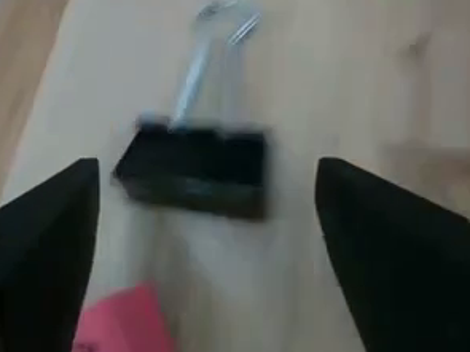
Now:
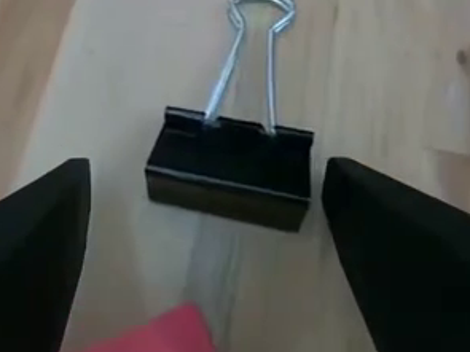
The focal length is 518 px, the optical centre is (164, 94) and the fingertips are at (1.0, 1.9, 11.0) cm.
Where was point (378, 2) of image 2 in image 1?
[332, 3]
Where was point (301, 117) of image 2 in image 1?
[258, 116]
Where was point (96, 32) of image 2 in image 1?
[81, 49]
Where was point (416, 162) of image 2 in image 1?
[364, 152]
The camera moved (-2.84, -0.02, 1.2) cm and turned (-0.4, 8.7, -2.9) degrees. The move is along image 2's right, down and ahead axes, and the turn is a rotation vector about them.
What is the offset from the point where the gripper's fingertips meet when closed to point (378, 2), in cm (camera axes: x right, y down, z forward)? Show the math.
Same point in image 1: (332, 3)
Lens distortion: small
With the camera's turn undone = (332, 3) rotated by (0.4, -8.7, 2.9) degrees = (253, 9)
Parallax in x = 253 - 378 = -125 px
Pixels from centre = 253 - 164 = 89 px
Depth = (focal length * move right - pixels from centre * move ahead) / parallax = (518 * (-2.84) - 89 * 1.2) / (-125) = (-1471.12 - 106.8) / (-125) = -1577.92 / (-125) = 12.6 cm
Right of the camera = (x - centre x) * depth / focal length = (378 - 164) * 12.6 / 518 = 5.2 cm
Down from the camera = (y - centre y) * depth / focal length = (2 - 94) * 12.6 / 518 = -2.2 cm
Offset = (right, down, depth) - fingertips = (5.2, -2.2, 12.6) - (1.0, 1.9, 11.0) = (4.2, -4.1, 1.6) cm
Between the fingers? no
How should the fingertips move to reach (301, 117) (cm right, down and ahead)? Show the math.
Same point in image 1: (258, 116)
Lens distortion: small
With the camera's turn undone = (258, 116) rotated by (0.4, -8.7, 2.9) degrees = (177, 115)
Parallax in x = 177 - 301 = -124 px
Pixels from centre = 177 - 164 = 13 px
Depth = (focal length * move right - pixels from centre * move ahead) / parallax = (518 * (-2.84) - 13 * 1.2) / (-124) = (-1471.12 - 15.6) / (-124) = -1486.72 / (-124) = 12.0 cm
Right of the camera = (x - centre x) * depth / focal length = (301 - 164) * 12.0 / 518 = 3.2 cm
Down from the camera = (y - centre y) * depth / focal length = (117 - 94) * 12.0 / 518 = 0.5 cm
Offset = (right, down, depth) - fingertips = (3.2, 0.5, 12.0) - (1.0, 1.9, 11.0) = (2.2, -1.4, 1.0) cm
Between the fingers? maybe
